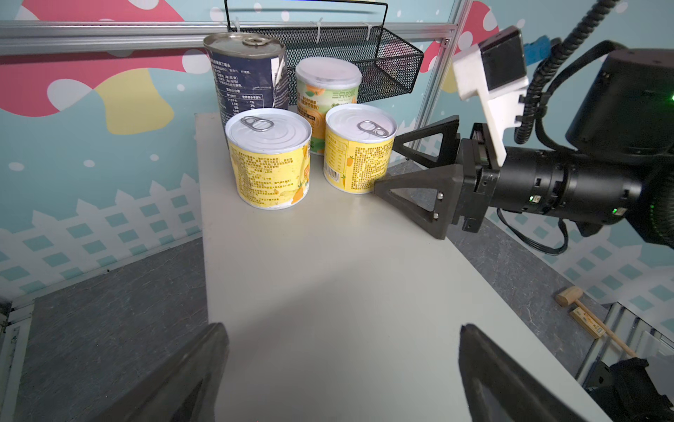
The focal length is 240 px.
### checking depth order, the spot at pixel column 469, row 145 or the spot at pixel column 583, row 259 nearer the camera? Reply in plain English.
Looking at the spot at pixel column 469, row 145 and the spot at pixel column 583, row 259, the camera sits closer to the spot at pixel column 469, row 145.

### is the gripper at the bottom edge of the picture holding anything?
no, its fingers are open with nothing between them but the bare surface beyond.

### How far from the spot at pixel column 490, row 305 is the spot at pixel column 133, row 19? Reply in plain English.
The distance of the spot at pixel column 133, row 19 from the spot at pixel column 490, row 305 is about 23.3 in.

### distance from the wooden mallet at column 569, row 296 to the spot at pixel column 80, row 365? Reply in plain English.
The spot at pixel column 80, row 365 lies at a distance from the wooden mallet at column 569, row 296 of about 41.0 in.

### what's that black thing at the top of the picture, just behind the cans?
it's a black wire mesh basket.

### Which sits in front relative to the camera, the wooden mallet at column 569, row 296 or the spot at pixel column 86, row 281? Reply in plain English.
Weighing the wooden mallet at column 569, row 296 against the spot at pixel column 86, row 281 for camera distance, the nearer is the spot at pixel column 86, row 281.

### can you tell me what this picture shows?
a black robot arm with a gripper reaches in from the right toward a group of four cans on a plain light surface, with a black mesh basket behind them and a colorful wall with a painted fence pattern in the background.

